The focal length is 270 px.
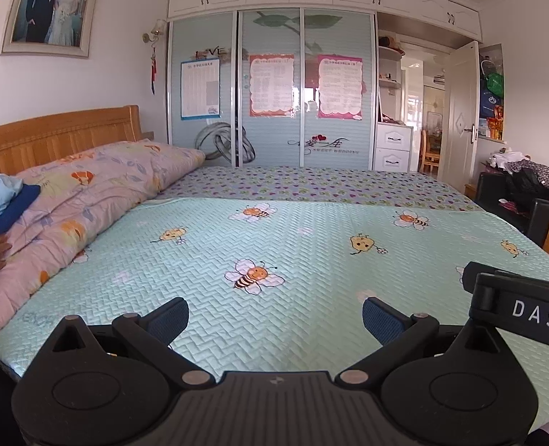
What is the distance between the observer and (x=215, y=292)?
0.554 metres

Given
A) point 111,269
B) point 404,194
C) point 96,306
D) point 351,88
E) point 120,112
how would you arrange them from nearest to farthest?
point 96,306 → point 111,269 → point 404,194 → point 120,112 → point 351,88

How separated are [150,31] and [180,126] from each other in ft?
3.569

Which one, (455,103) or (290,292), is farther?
(455,103)

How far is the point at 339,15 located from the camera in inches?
77.80

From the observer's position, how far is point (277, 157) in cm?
262.5

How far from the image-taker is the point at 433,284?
54.4cm

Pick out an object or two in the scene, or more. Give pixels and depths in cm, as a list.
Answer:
- rolled floral quilt (93, 195): 81.4 cm
- wooden headboard (57, 134): 101.5 cm

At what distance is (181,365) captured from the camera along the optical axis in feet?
0.210

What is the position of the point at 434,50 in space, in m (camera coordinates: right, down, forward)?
(1.992, -2.196, 2.393)

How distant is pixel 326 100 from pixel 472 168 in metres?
1.675

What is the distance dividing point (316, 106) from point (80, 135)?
2.019m

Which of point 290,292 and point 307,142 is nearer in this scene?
point 290,292

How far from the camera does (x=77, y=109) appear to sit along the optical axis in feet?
4.169

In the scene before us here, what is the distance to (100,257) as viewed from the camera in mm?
673

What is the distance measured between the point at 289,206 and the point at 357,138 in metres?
1.777

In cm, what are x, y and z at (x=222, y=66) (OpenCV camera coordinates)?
(-51.2, -155.1, 229.9)

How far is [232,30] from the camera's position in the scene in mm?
2141
